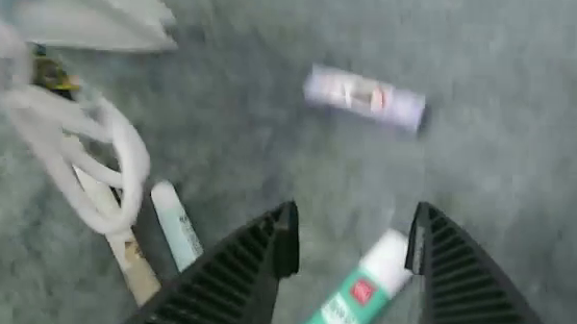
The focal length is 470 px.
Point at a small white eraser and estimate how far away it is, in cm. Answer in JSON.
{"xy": [364, 97], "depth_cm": 24.6}
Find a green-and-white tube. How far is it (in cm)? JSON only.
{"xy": [345, 315], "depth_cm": 20.5}
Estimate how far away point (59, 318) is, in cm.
21.4
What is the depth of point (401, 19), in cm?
30.7
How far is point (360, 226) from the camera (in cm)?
22.6
